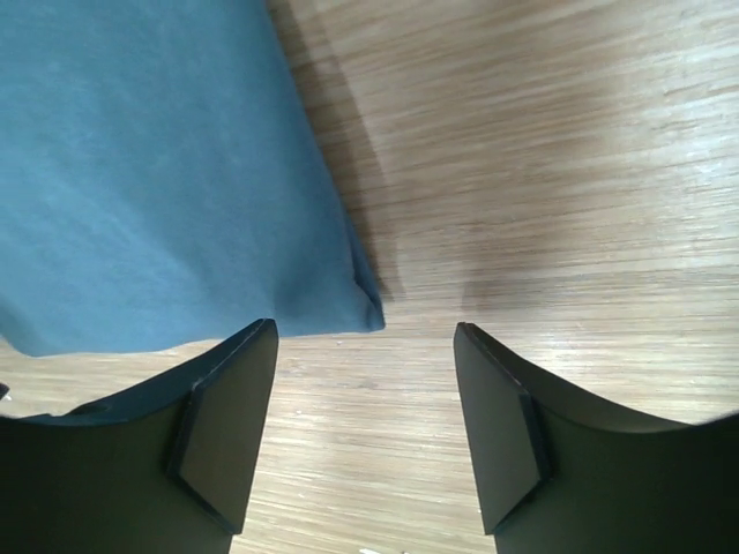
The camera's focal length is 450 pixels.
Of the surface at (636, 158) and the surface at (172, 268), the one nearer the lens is the surface at (636, 158).
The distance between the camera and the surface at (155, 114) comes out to 12.7 cm.
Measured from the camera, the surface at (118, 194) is 14.7 cm away.
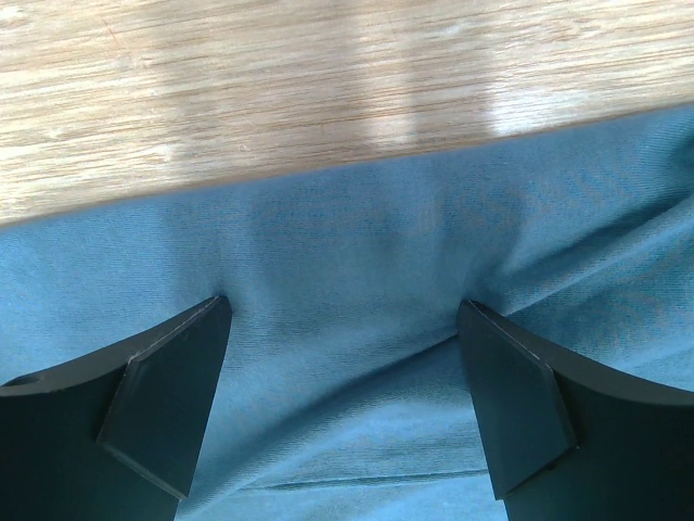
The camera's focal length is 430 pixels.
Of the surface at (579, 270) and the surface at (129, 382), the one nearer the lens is the surface at (129, 382).
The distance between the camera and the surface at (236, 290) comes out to 15.6 cm.
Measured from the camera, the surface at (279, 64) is 12.9 cm away.
